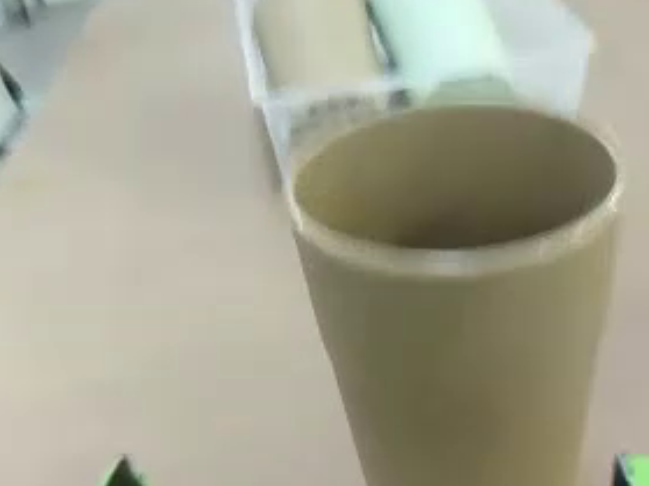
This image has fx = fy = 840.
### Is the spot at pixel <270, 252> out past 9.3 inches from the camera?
yes

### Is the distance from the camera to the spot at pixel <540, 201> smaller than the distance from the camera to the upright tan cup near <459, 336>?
no

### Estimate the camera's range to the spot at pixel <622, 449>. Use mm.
~315 millimeters

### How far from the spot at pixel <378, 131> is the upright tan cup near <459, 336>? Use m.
~0.074 meters

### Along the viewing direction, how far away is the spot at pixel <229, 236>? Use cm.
~49.2 centimeters

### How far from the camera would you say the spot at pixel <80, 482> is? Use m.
~0.343 meters

